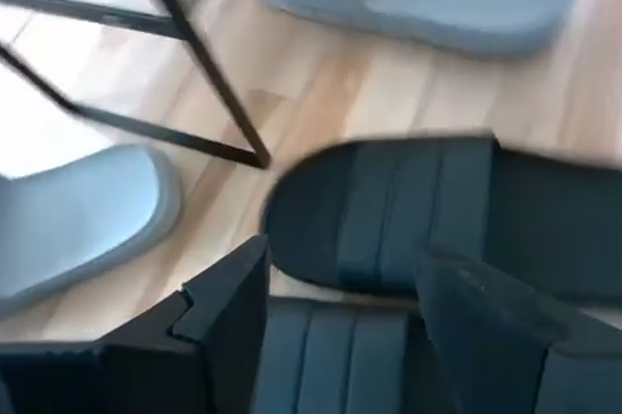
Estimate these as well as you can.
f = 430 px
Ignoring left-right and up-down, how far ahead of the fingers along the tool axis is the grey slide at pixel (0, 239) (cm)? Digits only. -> 18.7
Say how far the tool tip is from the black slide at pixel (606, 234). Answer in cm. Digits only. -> 19.4
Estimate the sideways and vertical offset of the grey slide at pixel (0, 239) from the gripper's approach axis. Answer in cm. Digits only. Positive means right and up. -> (-23.7, -9.5)
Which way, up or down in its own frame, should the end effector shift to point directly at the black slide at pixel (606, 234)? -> down
